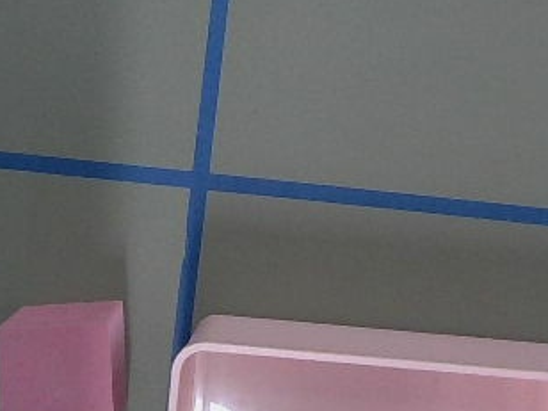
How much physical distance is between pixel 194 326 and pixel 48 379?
98mm

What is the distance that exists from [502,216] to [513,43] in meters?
0.10

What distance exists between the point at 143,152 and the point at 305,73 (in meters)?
0.11

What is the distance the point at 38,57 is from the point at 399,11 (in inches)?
8.41

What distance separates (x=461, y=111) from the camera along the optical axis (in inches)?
19.35

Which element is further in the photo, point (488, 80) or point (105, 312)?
point (488, 80)

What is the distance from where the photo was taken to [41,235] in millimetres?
480

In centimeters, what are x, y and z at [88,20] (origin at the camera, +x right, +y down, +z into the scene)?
(-10.8, -10.8, 46.9)

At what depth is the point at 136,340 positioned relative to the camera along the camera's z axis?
1.609ft

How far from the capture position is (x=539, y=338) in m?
0.51

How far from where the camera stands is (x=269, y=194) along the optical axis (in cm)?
48.8

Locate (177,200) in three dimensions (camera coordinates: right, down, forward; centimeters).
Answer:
(-5.7, -0.3, 48.4)

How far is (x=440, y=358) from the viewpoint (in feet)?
1.36

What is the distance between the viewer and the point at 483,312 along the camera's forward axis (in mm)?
505

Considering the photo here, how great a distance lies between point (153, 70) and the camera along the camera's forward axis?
47.5 cm

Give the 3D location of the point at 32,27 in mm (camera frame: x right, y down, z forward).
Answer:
(-141, -104, 467)

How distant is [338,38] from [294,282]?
0.482ft

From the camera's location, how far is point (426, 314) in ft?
1.65

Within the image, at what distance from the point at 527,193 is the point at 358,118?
0.363 ft

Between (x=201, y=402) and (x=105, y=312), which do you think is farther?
(x=201, y=402)
